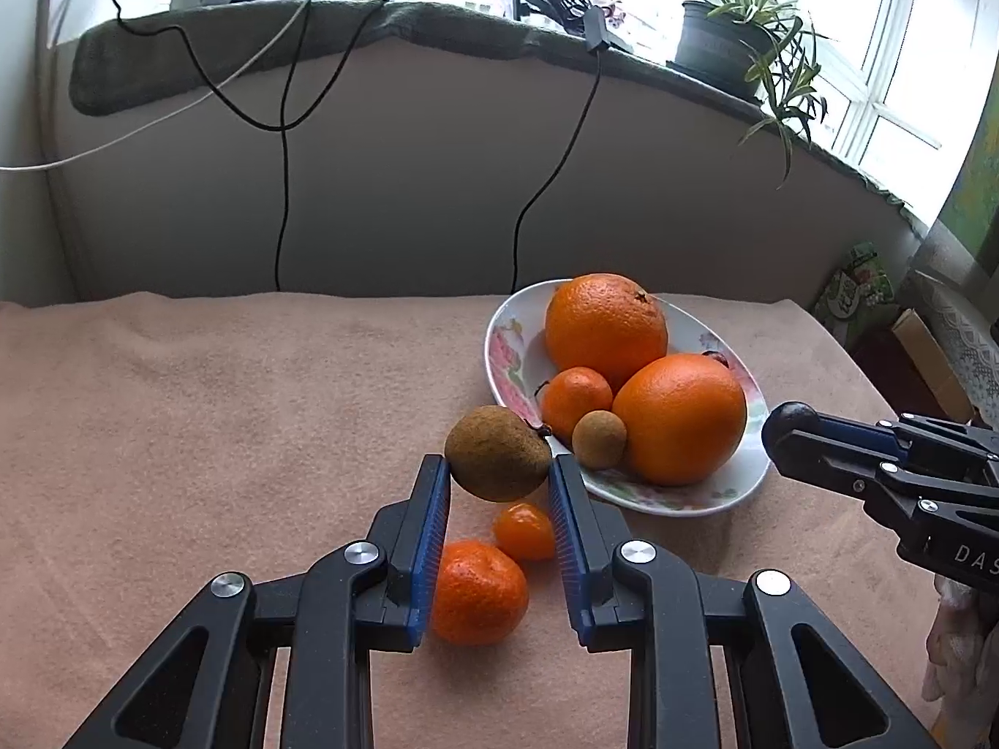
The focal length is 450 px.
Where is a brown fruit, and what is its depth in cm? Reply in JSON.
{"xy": [498, 458], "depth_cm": 11.3}
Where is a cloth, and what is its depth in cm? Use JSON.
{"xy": [136, 398], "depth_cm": 18.1}
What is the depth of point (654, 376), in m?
0.20
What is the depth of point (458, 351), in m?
0.27
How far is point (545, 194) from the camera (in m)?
0.43
